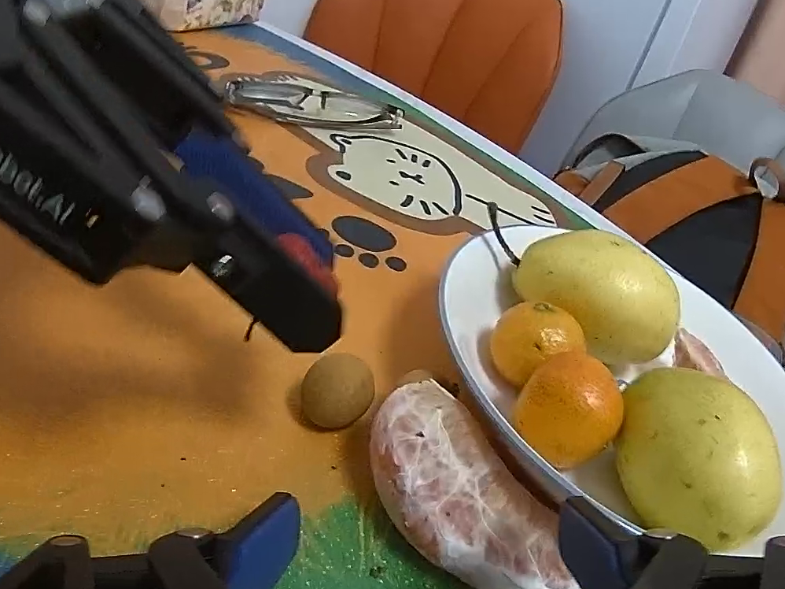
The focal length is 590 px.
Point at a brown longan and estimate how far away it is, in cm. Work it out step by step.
Position in the image: (337, 390)
Endpoints: (297, 392), (376, 392)
Apparent size = 376 − 297 = 79 px
True size ≈ 2.8 cm
Depth = focal length × true size ÷ apparent size = 590 × 2.8 ÷ 79 = 20.9 cm
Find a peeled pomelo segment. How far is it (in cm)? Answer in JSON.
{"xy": [460, 497], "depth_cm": 17.7}
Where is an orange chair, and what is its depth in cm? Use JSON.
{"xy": [444, 32], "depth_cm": 99.4}
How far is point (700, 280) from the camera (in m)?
0.604
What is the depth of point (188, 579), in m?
0.077
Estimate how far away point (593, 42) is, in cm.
94.4
